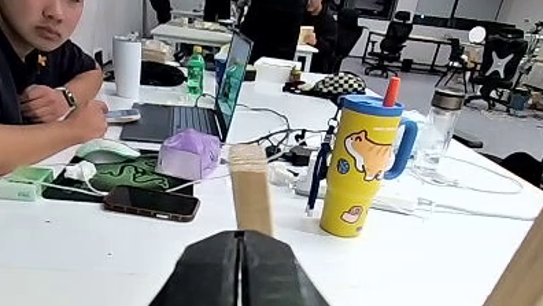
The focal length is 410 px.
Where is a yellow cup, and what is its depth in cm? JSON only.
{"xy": [369, 124], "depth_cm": 57.0}
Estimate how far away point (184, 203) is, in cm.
68.1
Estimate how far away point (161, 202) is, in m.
0.677
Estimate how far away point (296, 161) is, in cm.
90.6
